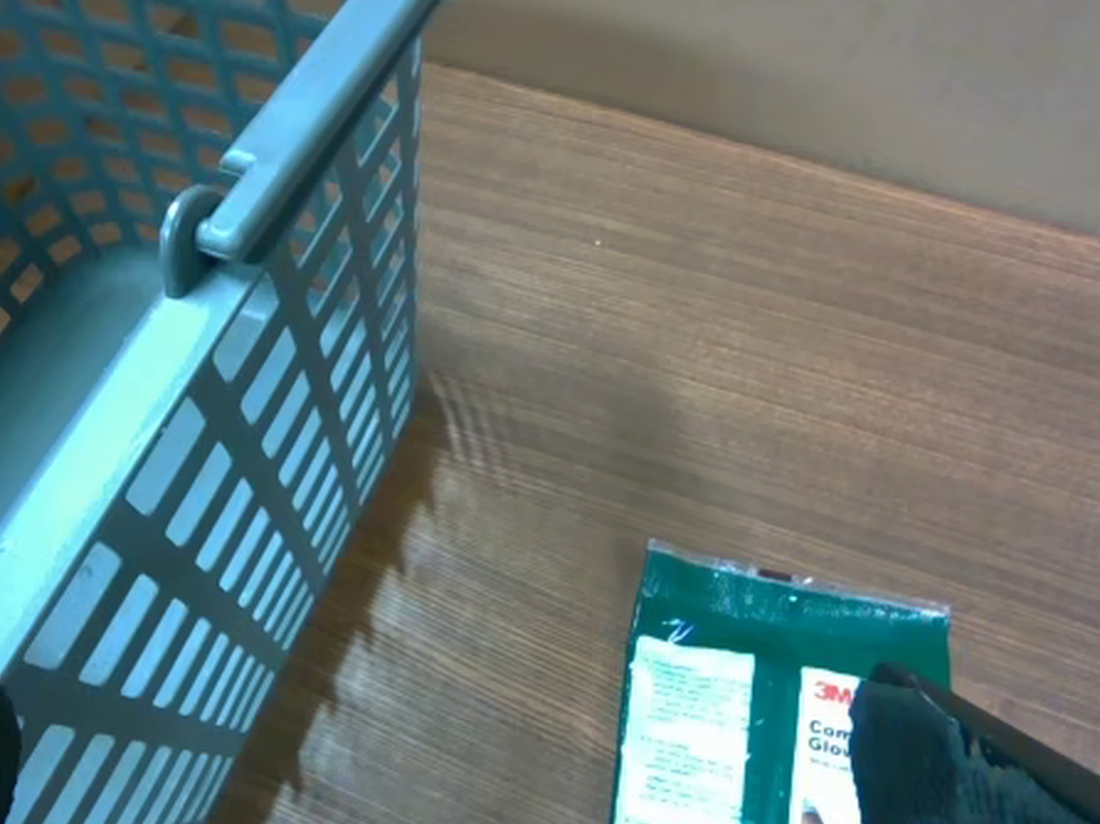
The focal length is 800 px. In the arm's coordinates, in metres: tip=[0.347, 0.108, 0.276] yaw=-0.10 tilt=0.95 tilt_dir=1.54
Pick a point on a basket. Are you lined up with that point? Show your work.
Basket: at (30, 393)
Where the gripper would land if lowered vertically: (496, 820)
Gap right in the picture ≈ -0.250 m
Gap up in the picture ≈ 0.211 m
Picture right, in the arm's axes = (cos(yaw), sin(yaw)) = (cos(-0.10), sin(-0.10)) = (0.995, -0.100)
Picture up, in the arm's axes = (-sin(yaw), cos(yaw)) = (0.100, 0.995)
Move = gap right × picture right + gap up × picture up = -0.250 × (0.995, -0.100) + 0.211 × (0.100, 0.995) = (-0.228, 0.235) m
New position = tip + move = (0.347, 0.108) + (-0.228, 0.235) = (0.119, 0.343) m
Distance to move = √((-0.228)² + 0.235²) = 0.327 m
Lined up (within 0.02 m)? 0.327 ≥ 0.02, so no
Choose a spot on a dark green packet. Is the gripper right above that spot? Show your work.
Dark green packet: at (755, 647)
Where the gripper would land if lowered vertically: (496, 820)
Gap right in the picture ≈ 0.122 m
Gap up in the picture ≈ 0.070 m
Picture right, in the arm's axes = (cos(yaw), sin(yaw)) = (cos(-0.10), sin(-0.10)) = (0.995, -0.100)
Picture up, in the arm's axes = (-sin(yaw), cos(yaw)) = (0.100, 0.995)
Move = gap right × picture right + gap up × picture up = 0.122 × (0.995, -0.100) + 0.070 × (0.100, 0.995) = (0.128, 0.057) m
New position = tip + move = (0.347, 0.108) + (0.128, 0.057) = (0.475, 0.165) m
Distance to move = √(0.128² + 0.057²) = 0.140 m
Lined up (within 0.02 m)? 0.140 ≥ 0.02, so no
